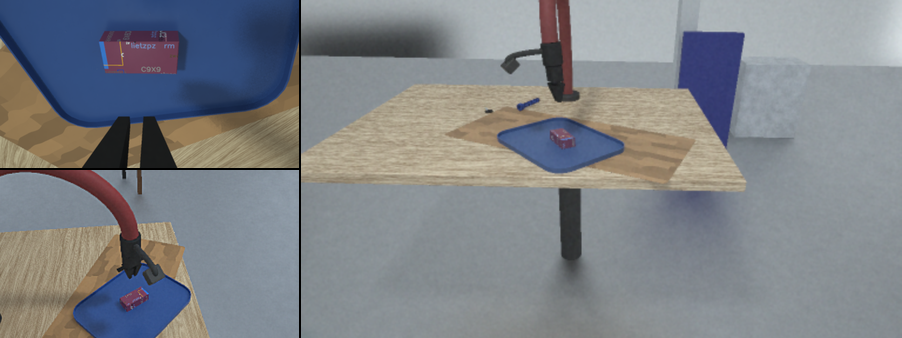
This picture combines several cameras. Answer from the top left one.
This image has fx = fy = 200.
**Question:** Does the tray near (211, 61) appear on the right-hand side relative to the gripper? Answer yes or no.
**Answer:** yes

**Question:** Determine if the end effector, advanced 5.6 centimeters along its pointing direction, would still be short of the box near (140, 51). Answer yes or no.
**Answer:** yes

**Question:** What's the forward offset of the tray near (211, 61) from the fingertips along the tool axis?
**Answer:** 11.2 centimeters

